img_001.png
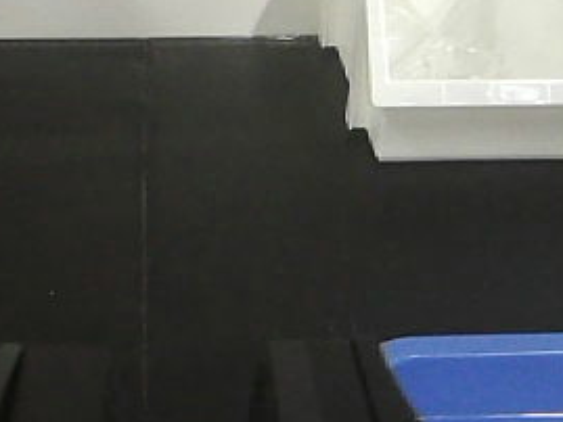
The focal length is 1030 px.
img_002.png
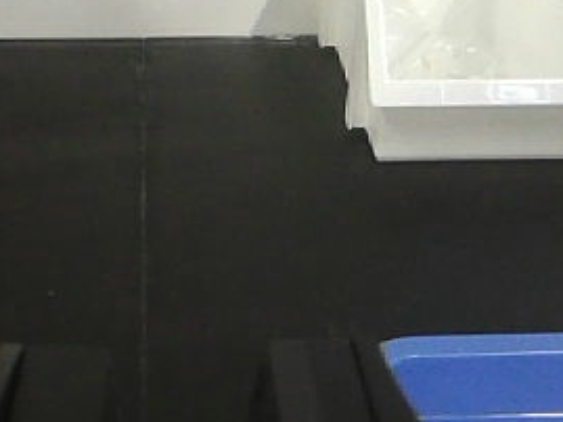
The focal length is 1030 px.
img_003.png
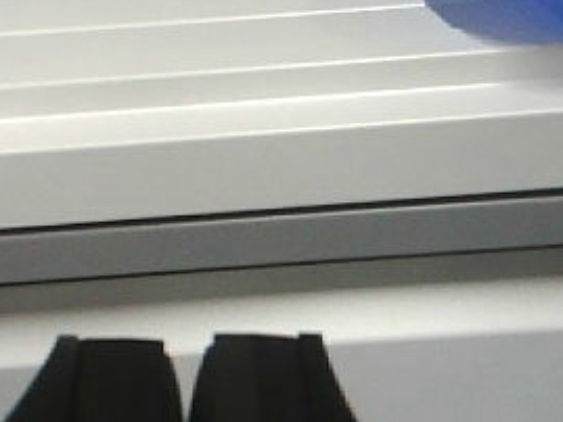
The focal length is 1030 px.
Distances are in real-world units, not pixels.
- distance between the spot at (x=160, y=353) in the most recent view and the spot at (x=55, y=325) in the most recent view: 19 cm
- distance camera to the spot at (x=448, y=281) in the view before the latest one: 57 cm
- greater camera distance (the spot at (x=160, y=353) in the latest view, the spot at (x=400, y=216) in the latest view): the spot at (x=400, y=216) in the latest view
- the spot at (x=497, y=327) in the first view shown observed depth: 54 cm
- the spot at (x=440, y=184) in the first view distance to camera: 66 cm
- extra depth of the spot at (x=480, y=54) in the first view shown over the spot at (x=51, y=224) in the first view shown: 20 cm
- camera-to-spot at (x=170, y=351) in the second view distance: 51 cm
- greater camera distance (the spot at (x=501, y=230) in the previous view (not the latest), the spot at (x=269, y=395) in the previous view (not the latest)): the spot at (x=501, y=230) in the previous view (not the latest)
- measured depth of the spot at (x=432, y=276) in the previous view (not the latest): 57 cm
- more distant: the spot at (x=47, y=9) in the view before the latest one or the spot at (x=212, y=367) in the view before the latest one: the spot at (x=47, y=9) in the view before the latest one
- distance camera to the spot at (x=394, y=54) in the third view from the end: 79 cm
